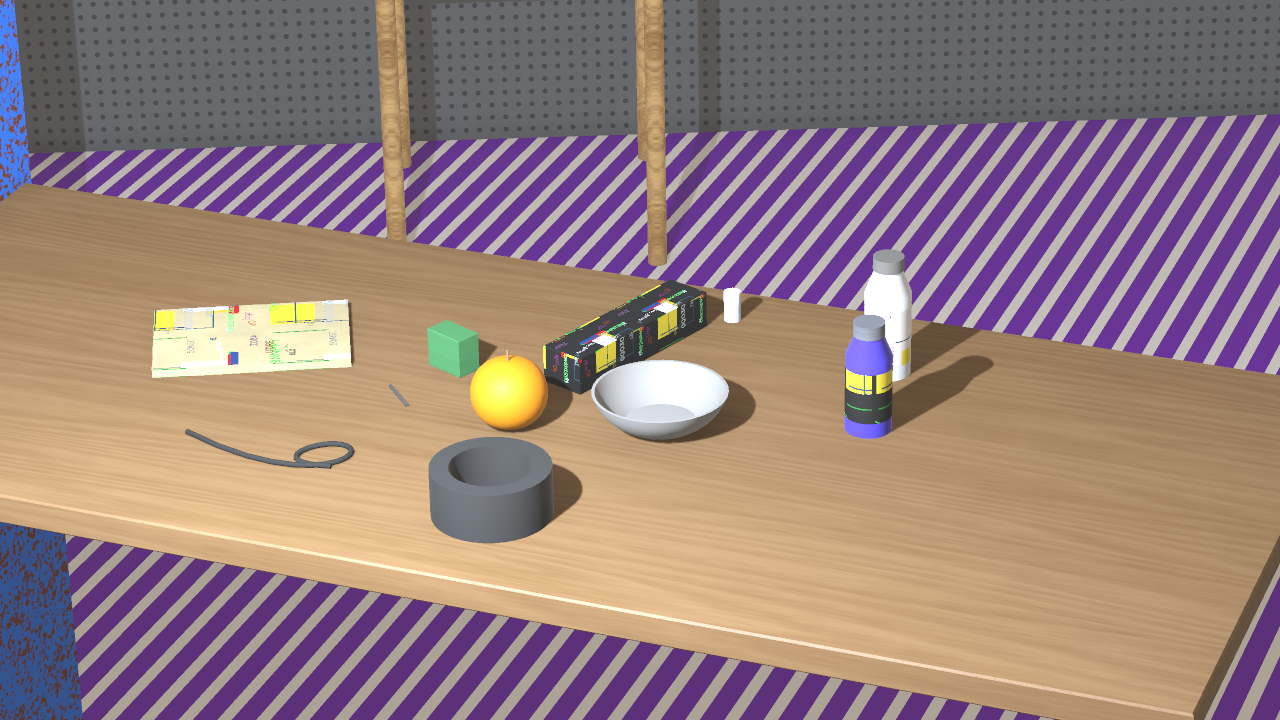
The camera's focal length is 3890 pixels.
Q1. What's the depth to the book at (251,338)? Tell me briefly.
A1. About 381 cm from the camera.

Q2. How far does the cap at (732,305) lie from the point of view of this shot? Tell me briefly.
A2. 383 cm, roughly.

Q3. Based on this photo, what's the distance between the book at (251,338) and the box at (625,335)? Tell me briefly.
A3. I get 37 cm.

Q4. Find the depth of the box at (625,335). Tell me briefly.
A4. Looks like 373 cm.

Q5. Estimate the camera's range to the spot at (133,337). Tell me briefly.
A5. The spot at (133,337) sits about 383 cm away.

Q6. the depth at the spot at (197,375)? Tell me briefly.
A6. Approximately 376 cm.

